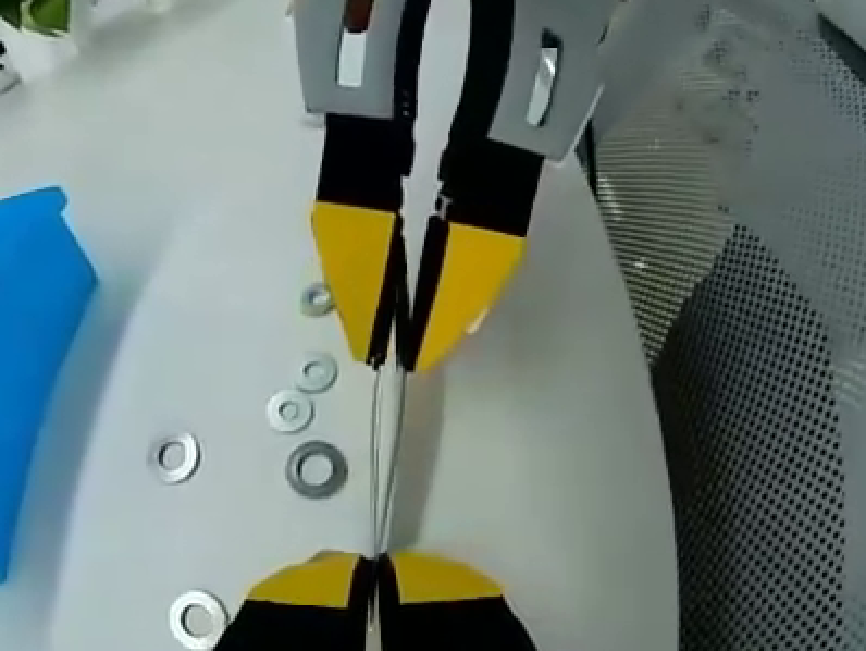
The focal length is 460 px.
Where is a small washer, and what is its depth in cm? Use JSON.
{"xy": [310, 451], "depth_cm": 14.5}
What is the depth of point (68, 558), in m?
0.124
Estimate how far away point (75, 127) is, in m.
0.310
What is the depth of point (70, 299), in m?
0.175
